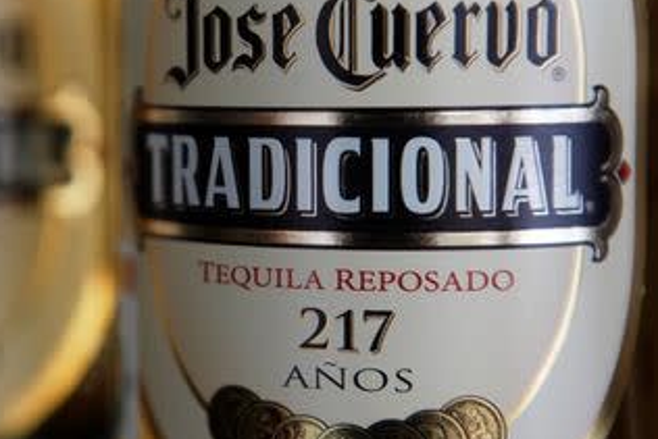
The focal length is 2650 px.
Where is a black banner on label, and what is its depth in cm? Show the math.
Location: (382, 175)
Opposite edges: (136, 179), (627, 175)
Apparent size = √((627 − 136)² + (179 − 175)²) = 491 px
True size ≈ 6.9 cm
Distance from the camera = focal length × true size / apparent size = 2650 × 6.9 / 491 = 37.2 cm
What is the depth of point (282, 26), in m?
0.377
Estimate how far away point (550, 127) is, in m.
0.371
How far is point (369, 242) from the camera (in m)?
0.371
